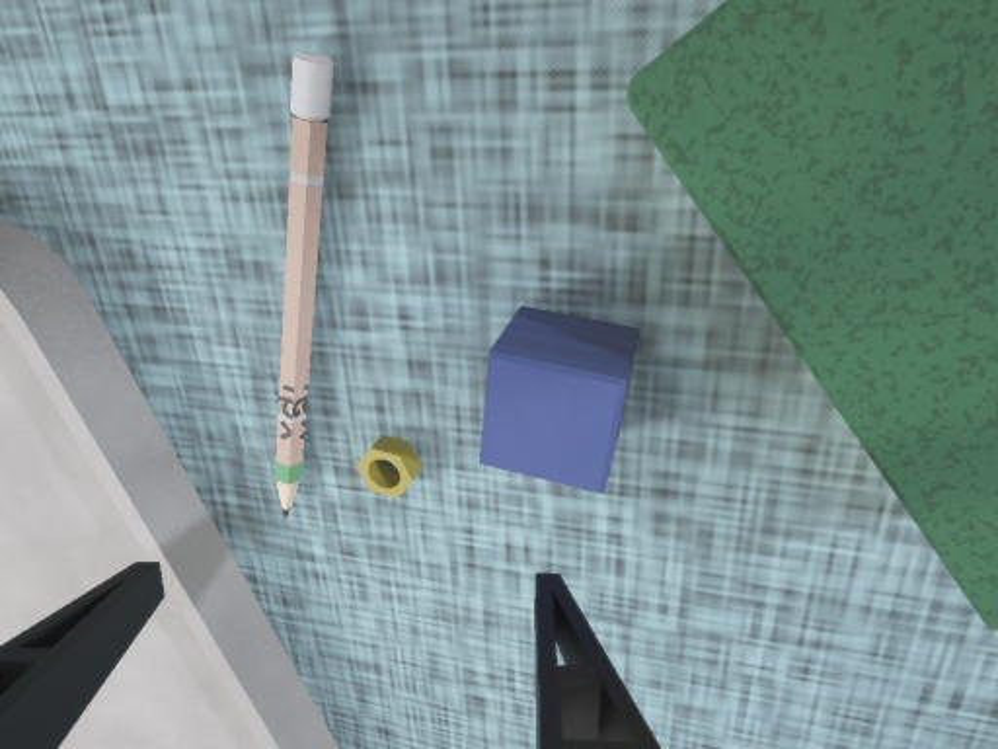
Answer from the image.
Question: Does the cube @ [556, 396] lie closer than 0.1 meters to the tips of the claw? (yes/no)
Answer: yes

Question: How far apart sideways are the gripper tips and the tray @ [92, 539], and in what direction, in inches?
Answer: 4.1 inches left

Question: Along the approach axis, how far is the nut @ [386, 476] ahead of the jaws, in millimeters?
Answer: about 56 millimeters

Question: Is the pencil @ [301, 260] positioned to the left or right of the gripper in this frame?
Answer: left

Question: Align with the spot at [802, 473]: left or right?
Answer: right

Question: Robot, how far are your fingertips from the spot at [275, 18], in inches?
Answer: about 4.2 inches

